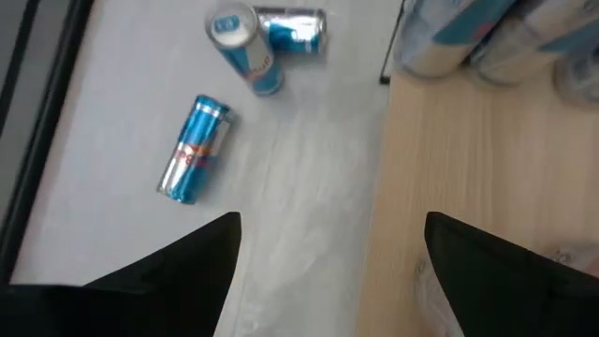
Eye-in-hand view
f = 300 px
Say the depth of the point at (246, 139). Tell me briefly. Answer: 40.8 cm from the camera.
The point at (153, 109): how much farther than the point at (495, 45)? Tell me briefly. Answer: Roughly 23.8 cm farther from the camera.
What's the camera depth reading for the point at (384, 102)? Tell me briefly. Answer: 39.0 cm from the camera.
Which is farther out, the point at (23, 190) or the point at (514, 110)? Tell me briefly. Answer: Farther: the point at (23, 190)
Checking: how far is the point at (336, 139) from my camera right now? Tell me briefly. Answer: I'd say 39.2 cm.
